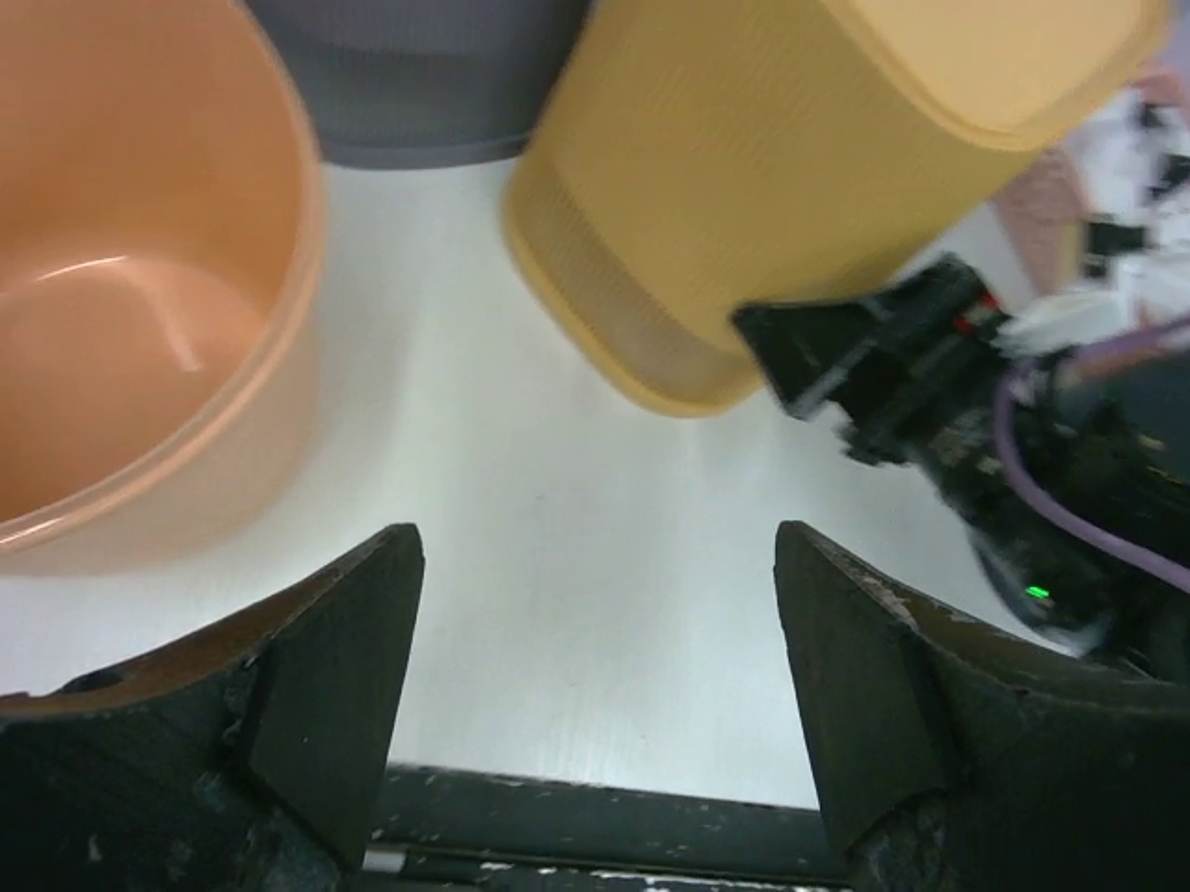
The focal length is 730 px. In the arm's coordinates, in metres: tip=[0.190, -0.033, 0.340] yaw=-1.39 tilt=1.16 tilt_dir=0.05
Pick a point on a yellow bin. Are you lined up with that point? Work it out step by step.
Yellow bin: at (729, 153)
Where the gripper would land if lowered vertically: (443, 605)
Gap right in the picture ≈ 0.099 m
Gap up in the picture ≈ 0.196 m
Picture right, in the arm's axes = (cos(yaw), sin(yaw)) = (cos(-1.39), sin(-1.39)) = (0.180, -0.984)
Picture up, in the arm's axes = (-sin(yaw), cos(yaw)) = (0.984, 0.180)
Move = gap right × picture right + gap up × picture up = 0.099 × (0.180, -0.984) + 0.196 × (0.984, 0.180) = (0.211, -0.062) m
Goal = tip + move = (0.190, -0.033) + (0.211, -0.062) = (0.401, -0.095) m
Distance to move = √(0.211² + (-0.062)²) = 0.220 m
Lined up (within 0.02 m)? 0.220 ≥ 0.02, so no
